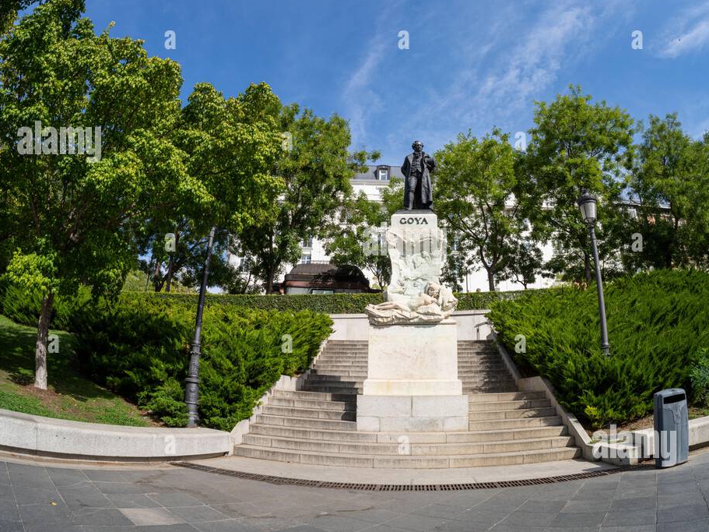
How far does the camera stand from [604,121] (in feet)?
98.6

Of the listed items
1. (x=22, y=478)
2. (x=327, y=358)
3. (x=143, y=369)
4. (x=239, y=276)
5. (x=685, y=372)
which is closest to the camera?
(x=22, y=478)

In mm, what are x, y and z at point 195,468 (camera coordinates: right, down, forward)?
(-3173, 4093, 10593)

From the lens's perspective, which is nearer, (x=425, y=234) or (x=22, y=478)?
(x=22, y=478)

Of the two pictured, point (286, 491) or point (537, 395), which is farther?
point (537, 395)

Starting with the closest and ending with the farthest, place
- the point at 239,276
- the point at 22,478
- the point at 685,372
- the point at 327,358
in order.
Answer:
the point at 22,478, the point at 685,372, the point at 327,358, the point at 239,276

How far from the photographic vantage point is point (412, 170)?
590 inches

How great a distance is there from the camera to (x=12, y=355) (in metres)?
16.5

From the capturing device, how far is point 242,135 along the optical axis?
12997mm

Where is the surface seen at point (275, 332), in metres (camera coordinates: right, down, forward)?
(-2.26, 1.94, 15.21)

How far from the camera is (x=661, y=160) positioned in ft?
103

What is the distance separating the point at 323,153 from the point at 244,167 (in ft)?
65.2

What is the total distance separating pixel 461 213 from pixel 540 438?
22.0 meters

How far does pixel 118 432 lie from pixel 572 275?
2963 cm

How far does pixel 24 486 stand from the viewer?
24.7ft

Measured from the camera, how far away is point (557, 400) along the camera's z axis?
1182 cm

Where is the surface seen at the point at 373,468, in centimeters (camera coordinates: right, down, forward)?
(43, 425, 1064)

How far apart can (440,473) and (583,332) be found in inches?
219

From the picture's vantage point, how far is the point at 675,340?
12.0m

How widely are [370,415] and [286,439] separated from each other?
2.08m

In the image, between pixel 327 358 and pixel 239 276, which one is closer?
pixel 327 358

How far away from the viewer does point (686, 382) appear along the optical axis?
40.1 ft

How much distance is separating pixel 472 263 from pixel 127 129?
26.1 metres
